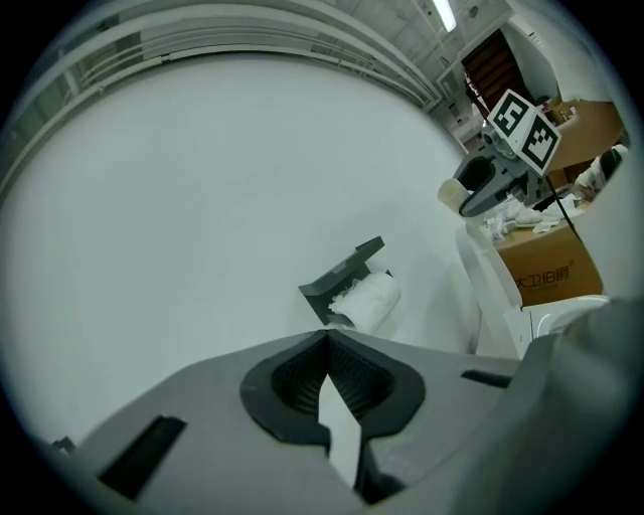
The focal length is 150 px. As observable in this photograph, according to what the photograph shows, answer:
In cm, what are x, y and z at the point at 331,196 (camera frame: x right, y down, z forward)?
(2.8, -16.5, 38.6)

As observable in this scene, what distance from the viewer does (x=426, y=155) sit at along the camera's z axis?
0.80m

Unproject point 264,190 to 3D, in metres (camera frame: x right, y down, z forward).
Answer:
(-0.127, -0.154, 0.314)

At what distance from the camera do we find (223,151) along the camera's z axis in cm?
29.4

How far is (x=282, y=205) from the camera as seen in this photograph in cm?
32.3

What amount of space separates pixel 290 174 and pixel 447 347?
0.78 metres

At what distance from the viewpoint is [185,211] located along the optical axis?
0.24 m

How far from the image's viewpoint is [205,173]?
267 mm

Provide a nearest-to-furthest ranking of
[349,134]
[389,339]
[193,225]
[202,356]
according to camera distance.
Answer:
[202,356] → [193,225] → [389,339] → [349,134]

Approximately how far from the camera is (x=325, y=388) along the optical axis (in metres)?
0.26

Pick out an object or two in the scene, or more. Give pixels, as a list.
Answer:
- cardboard box (548, 275)

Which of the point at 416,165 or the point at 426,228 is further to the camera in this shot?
the point at 416,165

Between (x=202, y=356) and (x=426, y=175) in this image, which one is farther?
(x=426, y=175)

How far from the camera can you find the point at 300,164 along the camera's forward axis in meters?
0.37

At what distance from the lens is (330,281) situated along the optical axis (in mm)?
229

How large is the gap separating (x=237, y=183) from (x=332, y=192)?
0.24 m

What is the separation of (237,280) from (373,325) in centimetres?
24.1

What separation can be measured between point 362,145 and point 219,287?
672 millimetres
